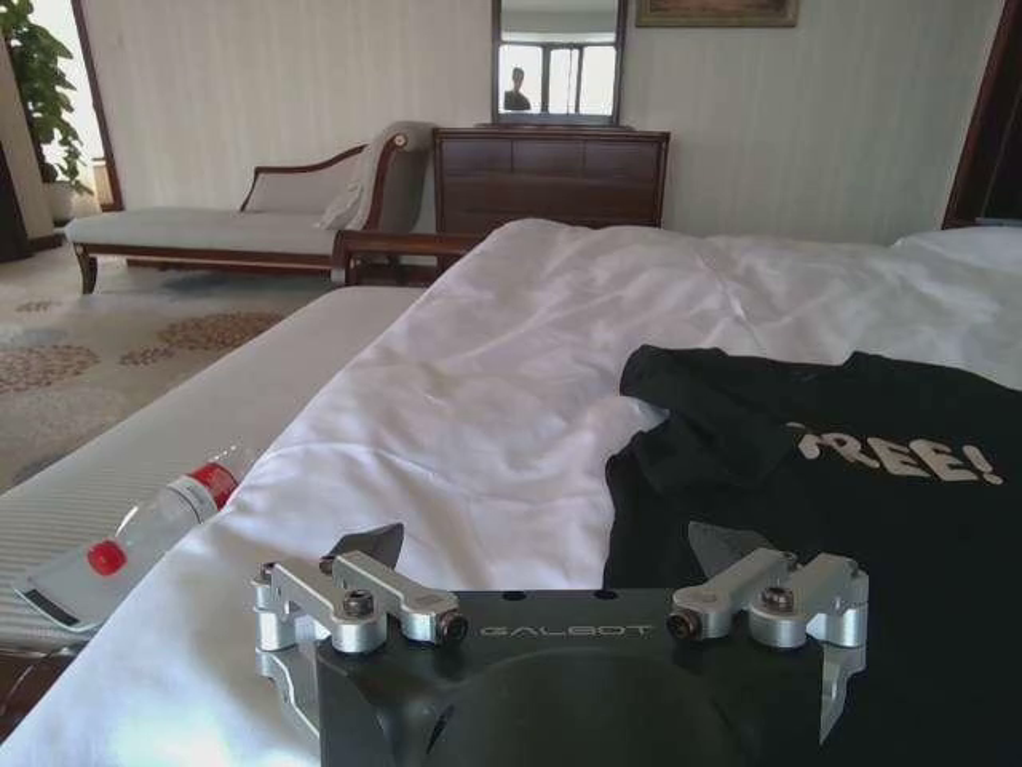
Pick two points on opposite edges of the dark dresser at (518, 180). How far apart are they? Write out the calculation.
Physical size ~ 112.7 cm
Endpoints: (436, 180), (663, 180)
Size in pixels = 663 - 436 = 227 px
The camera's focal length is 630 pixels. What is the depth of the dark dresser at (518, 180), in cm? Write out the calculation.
Depth = focal length * physical size / size in pixels = 630 * 112.7 / 227 = 312.8 cm
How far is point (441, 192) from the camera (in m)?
3.198
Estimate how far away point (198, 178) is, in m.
3.787
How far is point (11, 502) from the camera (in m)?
0.758
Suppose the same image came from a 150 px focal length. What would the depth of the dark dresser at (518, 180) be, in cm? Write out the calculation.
Depth = focal length * physical size / size in pixels = 150 * 112.7 / 227 = 74.5 cm
